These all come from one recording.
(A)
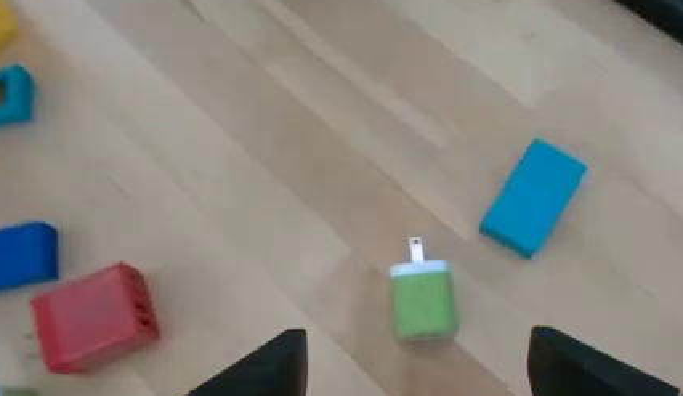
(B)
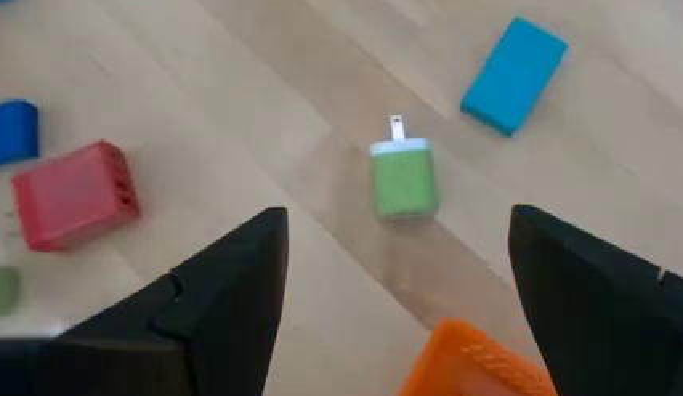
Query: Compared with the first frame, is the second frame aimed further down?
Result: yes
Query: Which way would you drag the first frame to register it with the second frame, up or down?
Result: up
